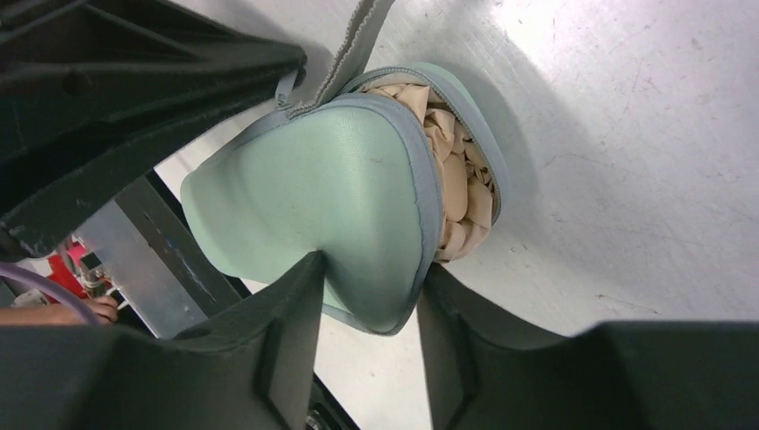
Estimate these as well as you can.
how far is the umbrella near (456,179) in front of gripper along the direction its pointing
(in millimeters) 8
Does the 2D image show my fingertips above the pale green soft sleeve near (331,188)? no
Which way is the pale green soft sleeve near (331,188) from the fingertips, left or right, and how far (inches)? left 0.4
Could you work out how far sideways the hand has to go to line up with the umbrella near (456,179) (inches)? right 1.1
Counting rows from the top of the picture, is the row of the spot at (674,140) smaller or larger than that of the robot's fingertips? smaller
